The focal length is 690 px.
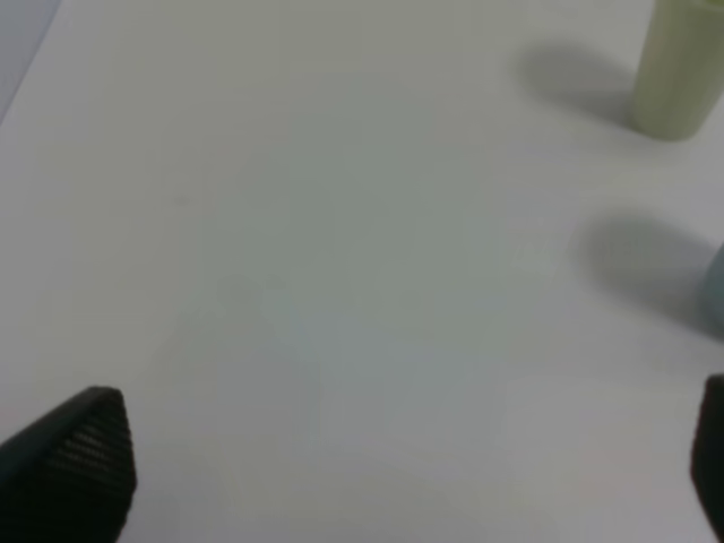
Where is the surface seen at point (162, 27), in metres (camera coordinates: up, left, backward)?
(0.187, 0.155, -0.542)

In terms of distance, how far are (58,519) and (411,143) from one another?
0.381 metres

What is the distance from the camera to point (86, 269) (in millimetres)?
398

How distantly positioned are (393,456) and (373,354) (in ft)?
0.182

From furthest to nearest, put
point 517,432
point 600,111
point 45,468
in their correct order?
point 600,111, point 517,432, point 45,468

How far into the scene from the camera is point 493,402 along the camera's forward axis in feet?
1.106

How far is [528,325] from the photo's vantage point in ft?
1.193

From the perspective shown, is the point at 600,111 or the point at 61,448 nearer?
the point at 61,448

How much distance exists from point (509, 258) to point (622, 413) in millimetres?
104

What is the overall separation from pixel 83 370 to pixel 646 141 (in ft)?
1.181

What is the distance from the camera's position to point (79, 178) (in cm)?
44.6

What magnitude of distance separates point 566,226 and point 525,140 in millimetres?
75

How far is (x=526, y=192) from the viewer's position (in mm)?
421

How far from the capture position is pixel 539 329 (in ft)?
1.186

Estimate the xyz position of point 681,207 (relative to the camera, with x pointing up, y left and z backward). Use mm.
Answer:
(35, -189, -409)

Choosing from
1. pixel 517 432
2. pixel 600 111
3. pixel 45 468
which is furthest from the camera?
pixel 600 111

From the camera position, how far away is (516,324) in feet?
1.196

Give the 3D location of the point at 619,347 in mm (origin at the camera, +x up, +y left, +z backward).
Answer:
(-41, -132, -353)

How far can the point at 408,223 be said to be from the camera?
16.14 inches

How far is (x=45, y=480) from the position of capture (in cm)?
9.4

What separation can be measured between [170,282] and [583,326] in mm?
227

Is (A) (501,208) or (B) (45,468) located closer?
(B) (45,468)
